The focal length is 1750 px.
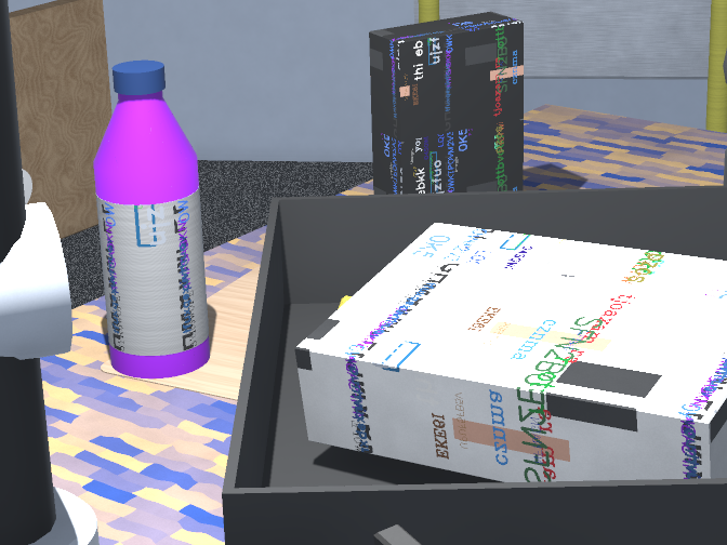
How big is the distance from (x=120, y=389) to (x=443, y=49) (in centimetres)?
32.0

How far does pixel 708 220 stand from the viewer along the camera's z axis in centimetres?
112.1

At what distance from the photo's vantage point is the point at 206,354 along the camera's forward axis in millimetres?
1063

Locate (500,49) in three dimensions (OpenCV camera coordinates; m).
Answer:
(0.092, -0.151, 1.184)

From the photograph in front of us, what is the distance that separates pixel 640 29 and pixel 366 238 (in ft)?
4.144

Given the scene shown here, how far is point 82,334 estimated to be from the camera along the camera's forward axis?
1115 mm

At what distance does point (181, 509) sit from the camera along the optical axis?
0.894 metres

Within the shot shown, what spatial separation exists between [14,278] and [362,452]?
10.41 inches

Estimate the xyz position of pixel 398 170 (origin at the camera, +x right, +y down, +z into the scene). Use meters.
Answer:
(0.024, -0.069, 1.178)

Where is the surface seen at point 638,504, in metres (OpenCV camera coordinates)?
(0.117, 0.099, 0.749)

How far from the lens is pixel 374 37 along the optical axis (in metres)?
1.170

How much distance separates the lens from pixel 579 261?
37.24 inches

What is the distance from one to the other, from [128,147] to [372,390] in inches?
8.90

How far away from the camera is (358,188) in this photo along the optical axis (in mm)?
1377

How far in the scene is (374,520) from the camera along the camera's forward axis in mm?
753

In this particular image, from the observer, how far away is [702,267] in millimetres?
923
